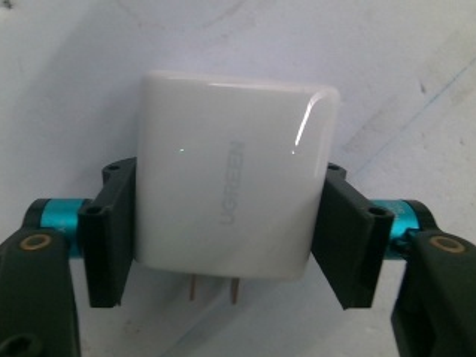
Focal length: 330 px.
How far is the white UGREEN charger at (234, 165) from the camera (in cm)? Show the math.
Actual size ≈ 4.6 cm
Edge pixels: (224, 275), (242, 80)
Size in the image = √((242 - 224)² + (275 - 80)²) = 196 px
Distance = focal length × actual size / size in the image = 330 × 4.6 / 196 = 7.7 cm
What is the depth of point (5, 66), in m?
0.10
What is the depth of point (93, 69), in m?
0.10
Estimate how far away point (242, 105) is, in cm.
7.1
